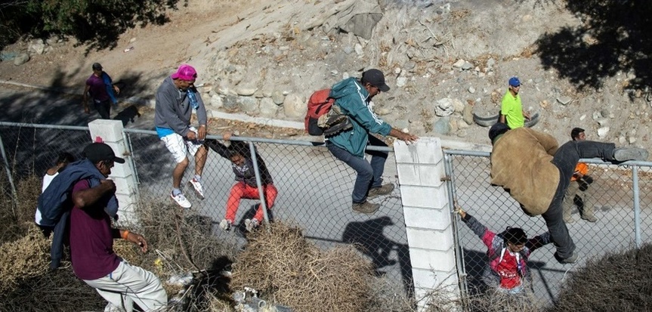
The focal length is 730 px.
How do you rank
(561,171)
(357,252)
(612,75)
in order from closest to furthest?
(561,171) → (357,252) → (612,75)

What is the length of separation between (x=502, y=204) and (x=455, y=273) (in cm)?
330

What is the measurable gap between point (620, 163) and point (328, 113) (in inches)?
117

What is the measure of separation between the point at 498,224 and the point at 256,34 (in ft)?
29.5

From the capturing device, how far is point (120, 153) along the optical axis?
881cm

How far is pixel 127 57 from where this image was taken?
19094mm

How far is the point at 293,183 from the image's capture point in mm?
10594

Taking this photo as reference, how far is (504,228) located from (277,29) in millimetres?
8839

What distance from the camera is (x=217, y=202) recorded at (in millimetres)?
10125

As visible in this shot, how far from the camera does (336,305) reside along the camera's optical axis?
6.95m

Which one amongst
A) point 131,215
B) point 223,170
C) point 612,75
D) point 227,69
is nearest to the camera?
point 131,215

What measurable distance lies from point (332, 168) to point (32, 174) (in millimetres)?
4311

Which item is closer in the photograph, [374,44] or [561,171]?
[561,171]

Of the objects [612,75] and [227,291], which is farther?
[612,75]

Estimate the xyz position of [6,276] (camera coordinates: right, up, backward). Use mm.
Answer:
(-3301, -1249, -7590)

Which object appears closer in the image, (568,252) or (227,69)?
(568,252)

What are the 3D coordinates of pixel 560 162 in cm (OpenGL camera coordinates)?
(199, -6, -622)

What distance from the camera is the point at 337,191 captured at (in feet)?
33.1

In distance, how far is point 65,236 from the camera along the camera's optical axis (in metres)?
6.55

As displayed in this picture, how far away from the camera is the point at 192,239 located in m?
8.41

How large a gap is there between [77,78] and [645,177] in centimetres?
1371

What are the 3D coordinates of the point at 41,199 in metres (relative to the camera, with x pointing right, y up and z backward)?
(-2.49, -0.38, -6.45)

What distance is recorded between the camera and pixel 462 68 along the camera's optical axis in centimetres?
1407
